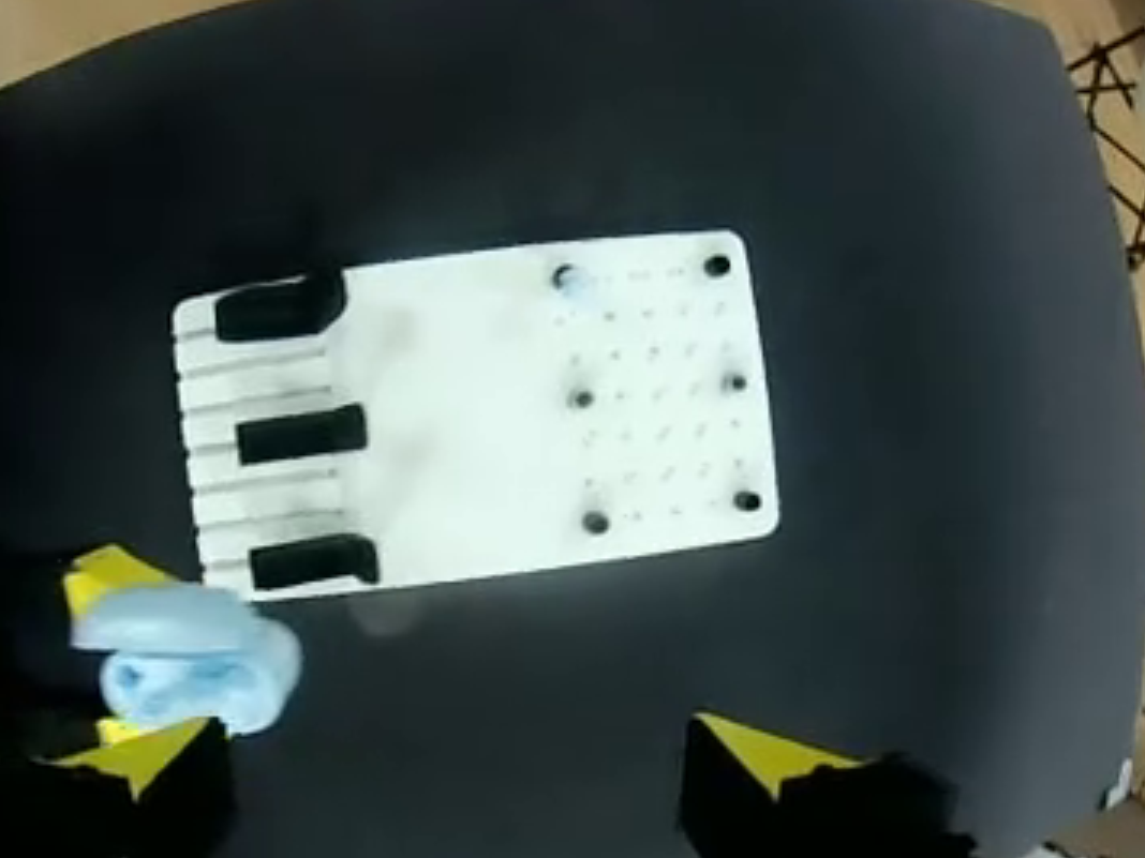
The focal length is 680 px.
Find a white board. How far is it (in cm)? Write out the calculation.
Pixel: (564, 396)
Opposite edges: (455, 254), (495, 573)
Apparent size = √((495 - 455)² + (573 - 254)²) = 321 px
Physical size ≈ 15.7 cm
Distance from the camera = focal length × physical size / apparent size = 680 × 15.7 / 321 = 33.3 cm
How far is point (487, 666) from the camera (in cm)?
34.3
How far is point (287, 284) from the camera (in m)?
0.298
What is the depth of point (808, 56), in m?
0.317
